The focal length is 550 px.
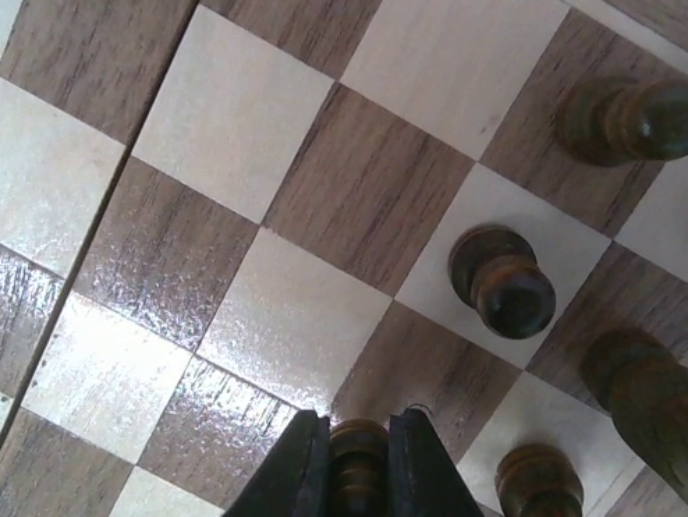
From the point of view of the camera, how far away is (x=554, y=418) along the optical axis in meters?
0.11

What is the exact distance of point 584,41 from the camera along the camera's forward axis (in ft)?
0.31

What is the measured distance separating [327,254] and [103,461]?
0.07 m

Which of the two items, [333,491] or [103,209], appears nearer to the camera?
[333,491]

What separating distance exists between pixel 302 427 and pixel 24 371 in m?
0.07

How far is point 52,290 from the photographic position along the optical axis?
0.367 ft

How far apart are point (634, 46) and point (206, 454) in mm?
115

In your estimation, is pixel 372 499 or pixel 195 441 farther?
pixel 195 441

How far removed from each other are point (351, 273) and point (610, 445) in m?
0.06

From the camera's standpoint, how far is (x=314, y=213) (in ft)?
0.34

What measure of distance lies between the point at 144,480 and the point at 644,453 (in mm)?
100

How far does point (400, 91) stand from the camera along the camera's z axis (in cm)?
9.8

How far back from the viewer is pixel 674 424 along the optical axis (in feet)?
0.25

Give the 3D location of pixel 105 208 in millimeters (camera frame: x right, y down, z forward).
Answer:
(-47, -10, 107)

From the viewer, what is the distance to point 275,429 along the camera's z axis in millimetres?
116

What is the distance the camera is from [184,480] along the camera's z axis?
0.394 feet

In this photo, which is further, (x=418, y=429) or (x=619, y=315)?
(x=619, y=315)

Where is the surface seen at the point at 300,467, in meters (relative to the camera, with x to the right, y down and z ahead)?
(-0.006, 0.026, 0.070)

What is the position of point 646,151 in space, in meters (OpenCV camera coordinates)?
(0.042, -0.015, 0.073)

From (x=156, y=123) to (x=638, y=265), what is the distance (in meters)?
0.10

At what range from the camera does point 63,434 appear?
120 millimetres
